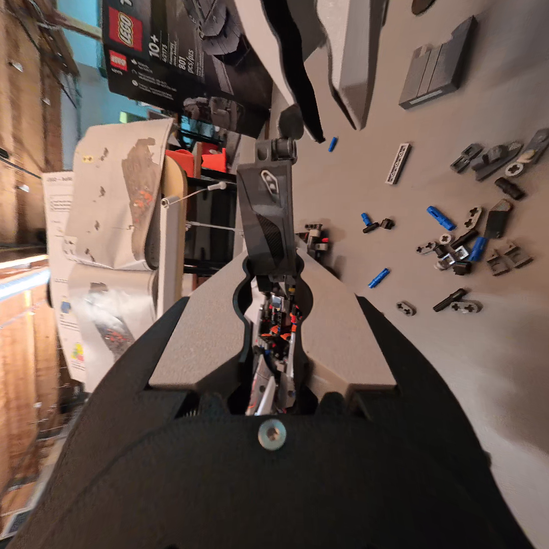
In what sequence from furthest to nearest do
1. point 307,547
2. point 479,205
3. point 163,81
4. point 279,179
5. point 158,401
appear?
point 163,81 > point 479,205 > point 279,179 > point 158,401 > point 307,547

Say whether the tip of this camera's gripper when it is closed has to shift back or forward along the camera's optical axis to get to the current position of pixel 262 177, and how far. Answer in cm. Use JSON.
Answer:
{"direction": "back", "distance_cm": 5.4}

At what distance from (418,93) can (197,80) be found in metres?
0.355

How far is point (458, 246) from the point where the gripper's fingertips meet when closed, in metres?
0.125

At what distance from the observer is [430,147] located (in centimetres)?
17.8

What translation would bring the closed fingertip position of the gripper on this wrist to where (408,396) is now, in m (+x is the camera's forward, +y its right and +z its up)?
(-0.092, 0.035, -0.047)

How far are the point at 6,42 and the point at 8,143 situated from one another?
5.338 feet

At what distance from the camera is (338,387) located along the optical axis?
0.207 feet

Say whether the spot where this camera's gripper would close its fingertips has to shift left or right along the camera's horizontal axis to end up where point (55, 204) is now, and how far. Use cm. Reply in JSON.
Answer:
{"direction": "left", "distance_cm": 41.7}

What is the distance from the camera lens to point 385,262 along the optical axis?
0.211 metres

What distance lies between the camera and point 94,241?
0.390 metres

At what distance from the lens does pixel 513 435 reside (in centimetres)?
13.3

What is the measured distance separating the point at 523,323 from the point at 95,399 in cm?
20.1

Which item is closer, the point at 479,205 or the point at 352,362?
the point at 352,362

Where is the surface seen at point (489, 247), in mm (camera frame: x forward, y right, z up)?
(145, 136, 17)

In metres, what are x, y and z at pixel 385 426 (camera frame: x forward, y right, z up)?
(0.054, 0.026, -0.035)

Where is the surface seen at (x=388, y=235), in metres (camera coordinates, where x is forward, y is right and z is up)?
(0.210, 0.104, 0.036)

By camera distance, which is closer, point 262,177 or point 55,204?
point 262,177

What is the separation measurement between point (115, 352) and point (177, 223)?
0.900ft

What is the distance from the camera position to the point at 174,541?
37 mm

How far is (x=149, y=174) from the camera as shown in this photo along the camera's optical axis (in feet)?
1.184

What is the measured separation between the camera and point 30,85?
15.064 feet

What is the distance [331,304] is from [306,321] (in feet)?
0.048

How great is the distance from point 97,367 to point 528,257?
0.609 meters

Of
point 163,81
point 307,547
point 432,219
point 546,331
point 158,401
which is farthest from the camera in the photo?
point 163,81

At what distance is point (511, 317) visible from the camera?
13.5 cm

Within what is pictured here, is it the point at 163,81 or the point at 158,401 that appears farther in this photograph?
the point at 163,81
